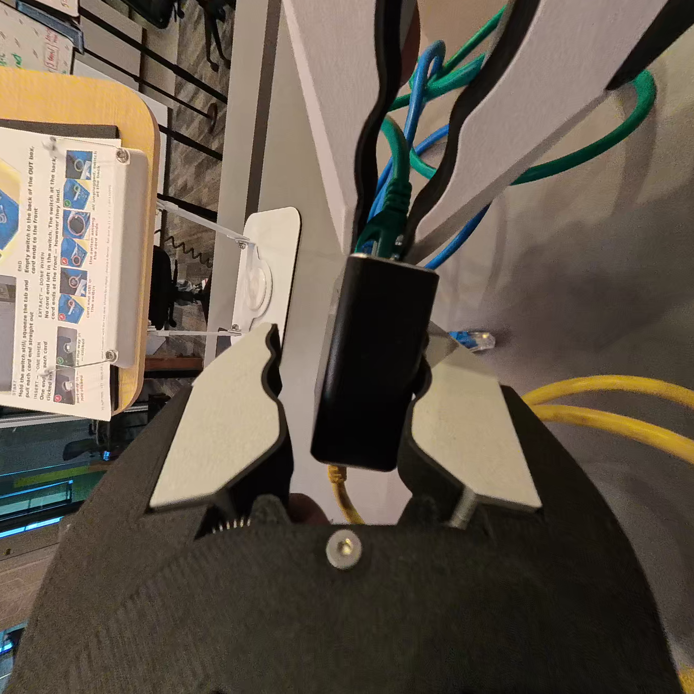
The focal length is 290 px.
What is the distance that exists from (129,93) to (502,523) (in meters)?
0.436

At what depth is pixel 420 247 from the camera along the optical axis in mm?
90

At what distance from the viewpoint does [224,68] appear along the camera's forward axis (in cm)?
253.7

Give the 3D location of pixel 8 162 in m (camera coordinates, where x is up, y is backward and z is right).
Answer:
(0.183, -0.289, -0.337)

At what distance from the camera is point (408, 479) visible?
0.243 ft

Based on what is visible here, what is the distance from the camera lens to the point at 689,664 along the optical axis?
0.131 metres

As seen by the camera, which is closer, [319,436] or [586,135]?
[319,436]

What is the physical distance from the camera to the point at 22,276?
0.986 feet

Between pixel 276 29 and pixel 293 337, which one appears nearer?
pixel 293 337

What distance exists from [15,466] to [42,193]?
5.200 meters

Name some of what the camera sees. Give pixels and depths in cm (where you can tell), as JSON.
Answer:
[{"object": "yellow cord", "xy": [607, 422]}, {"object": "black switch", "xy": [375, 360], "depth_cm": 8.6}, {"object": "grey table", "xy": [600, 262], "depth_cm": 15.7}]

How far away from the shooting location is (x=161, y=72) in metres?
3.814

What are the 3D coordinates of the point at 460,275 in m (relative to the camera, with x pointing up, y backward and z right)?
(0.052, -0.214, 0.084)

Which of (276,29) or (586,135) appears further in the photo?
(276,29)

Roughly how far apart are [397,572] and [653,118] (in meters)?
0.228

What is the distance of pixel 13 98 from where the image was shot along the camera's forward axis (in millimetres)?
286

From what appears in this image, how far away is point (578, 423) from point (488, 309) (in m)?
0.115

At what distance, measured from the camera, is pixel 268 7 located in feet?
1.470
